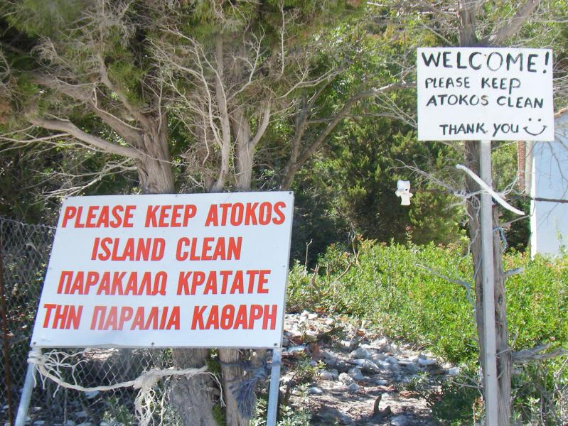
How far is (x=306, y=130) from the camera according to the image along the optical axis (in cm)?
615

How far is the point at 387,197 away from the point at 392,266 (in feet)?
24.4

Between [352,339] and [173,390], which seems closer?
[173,390]

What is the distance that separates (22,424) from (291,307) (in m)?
6.40

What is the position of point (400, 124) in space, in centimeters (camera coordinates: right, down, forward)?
(343, -260, 1806)

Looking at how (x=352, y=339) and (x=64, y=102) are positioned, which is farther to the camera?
(x=352, y=339)

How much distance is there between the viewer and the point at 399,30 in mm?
5855

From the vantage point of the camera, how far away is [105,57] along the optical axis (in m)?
4.06

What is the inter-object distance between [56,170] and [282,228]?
350 cm

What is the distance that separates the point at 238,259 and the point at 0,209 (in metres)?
3.67

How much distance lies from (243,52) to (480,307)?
7.86 feet

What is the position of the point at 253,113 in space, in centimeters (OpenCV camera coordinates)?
(-22, -73, 448)

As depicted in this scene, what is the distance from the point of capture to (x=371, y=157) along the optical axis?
1823 centimetres

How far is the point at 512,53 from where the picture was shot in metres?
3.68

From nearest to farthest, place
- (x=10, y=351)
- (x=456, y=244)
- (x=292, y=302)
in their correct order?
(x=10, y=351)
(x=292, y=302)
(x=456, y=244)

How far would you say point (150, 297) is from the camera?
12.9ft

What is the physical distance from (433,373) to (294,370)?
1.68 metres

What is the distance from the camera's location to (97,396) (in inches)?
246

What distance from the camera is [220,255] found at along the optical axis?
396 centimetres

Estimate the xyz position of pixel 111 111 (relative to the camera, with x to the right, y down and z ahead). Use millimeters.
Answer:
(-1284, -756, 4582)

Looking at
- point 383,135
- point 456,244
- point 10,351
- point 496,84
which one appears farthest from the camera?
point 383,135

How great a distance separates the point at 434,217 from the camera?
54.3 feet

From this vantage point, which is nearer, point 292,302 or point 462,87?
point 462,87
